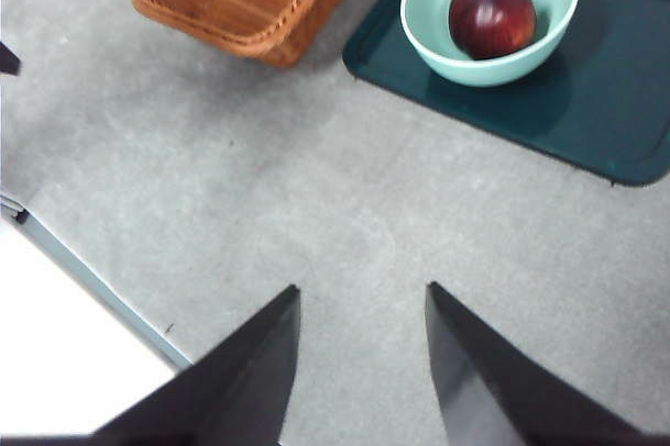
**State the lateral offset of the basket at pixel (260, 12) with respect to the gripper tips. Measure in m. Format: JSON Use signs: + is right.**
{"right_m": -0.098}

**teleop check: sideways distance from claw to the dark green tray at pixel (612, 106), in m? Format: JSON Positive means right.**
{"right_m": 0.173}

**How much distance separates the camera from the dark green tray at pixel (612, 106), in m? Format: JSON**
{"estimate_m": 0.345}

**tcp to the basket at pixel (260, 12) along the approach axis, how far
Measure in m. Format: JSON**
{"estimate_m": 0.407}

